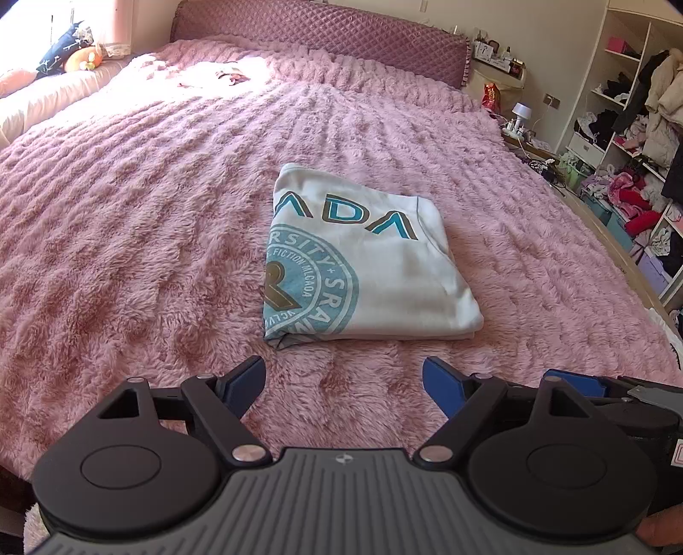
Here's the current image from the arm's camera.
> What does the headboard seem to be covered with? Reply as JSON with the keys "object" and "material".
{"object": "headboard", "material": "quilted padded upholstery"}
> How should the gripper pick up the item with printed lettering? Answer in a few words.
Pinch a fold gently and lift slowly.
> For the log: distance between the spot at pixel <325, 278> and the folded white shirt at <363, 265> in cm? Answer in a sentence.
It's about 5.4 cm.
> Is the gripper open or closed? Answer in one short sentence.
The gripper is open, with its two jaws spread apart.
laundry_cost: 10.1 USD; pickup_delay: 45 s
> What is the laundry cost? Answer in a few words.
10.1 USD
